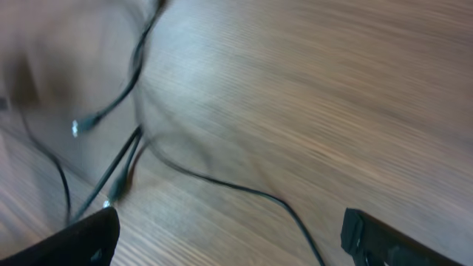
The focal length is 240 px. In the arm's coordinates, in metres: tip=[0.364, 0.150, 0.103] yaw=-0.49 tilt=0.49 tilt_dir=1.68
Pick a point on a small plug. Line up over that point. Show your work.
Small plug: at (84, 125)
Where the gripper would land: (273, 169)
Offset right in the image ≈ -0.216 m
Offset up in the image ≈ 0.037 m
Image right, in the arm's axes = (cos(yaw), sin(yaw)) = (cos(-0.49), sin(-0.49)) = (0.882, -0.471)
Image up, in the arm's axes = (-sin(yaw), cos(yaw)) = (0.471, 0.882)
Move = offset right * image right + offset up * image up = -0.216 * (0.882, -0.471) + 0.037 * (0.471, 0.882) = (-0.173, 0.134) m
Goal = tip + move = (0.364, 0.150) + (-0.173, 0.134) = (0.191, 0.284) m
Length of the move = sqrt((-0.173)^2 + 0.134^2) = 0.219 m
Lined up already (within 0.02 m)? 0.219 >= 0.02, so no
